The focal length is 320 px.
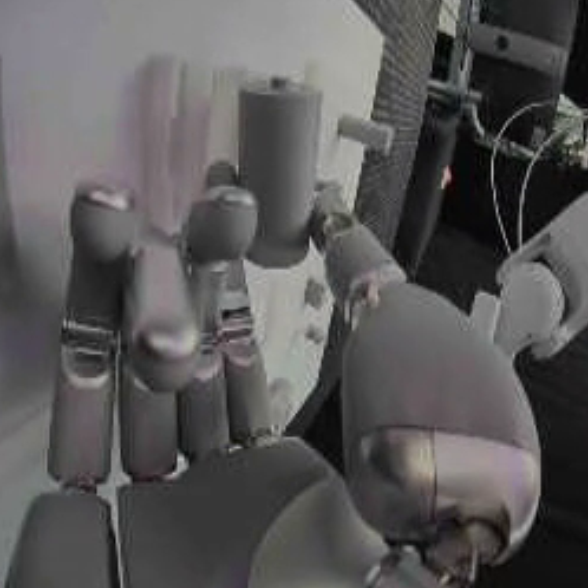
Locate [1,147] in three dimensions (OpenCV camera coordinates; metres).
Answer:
(-0.083, -0.031, 0.062)

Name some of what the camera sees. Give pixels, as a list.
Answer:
- cylinder [279, 154]

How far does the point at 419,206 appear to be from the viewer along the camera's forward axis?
1.40 meters

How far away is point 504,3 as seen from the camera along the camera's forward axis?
733 millimetres

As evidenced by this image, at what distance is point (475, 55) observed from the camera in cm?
86.9

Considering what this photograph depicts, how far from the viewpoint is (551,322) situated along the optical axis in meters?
0.31

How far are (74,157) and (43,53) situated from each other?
0.096 feet

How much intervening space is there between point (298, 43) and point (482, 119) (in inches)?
42.70

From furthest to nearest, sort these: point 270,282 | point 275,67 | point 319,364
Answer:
point 319,364 > point 270,282 > point 275,67

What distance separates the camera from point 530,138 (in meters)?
0.93

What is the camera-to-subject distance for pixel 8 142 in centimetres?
6.3

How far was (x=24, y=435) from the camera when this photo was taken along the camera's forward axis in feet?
0.31

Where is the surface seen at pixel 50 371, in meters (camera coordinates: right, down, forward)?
(-0.094, 0.027, 0.101)

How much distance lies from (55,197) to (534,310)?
43.3 cm

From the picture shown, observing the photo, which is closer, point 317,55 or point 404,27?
point 317,55

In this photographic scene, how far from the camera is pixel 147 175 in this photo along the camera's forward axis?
4.47 inches

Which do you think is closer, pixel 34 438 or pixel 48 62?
pixel 48 62
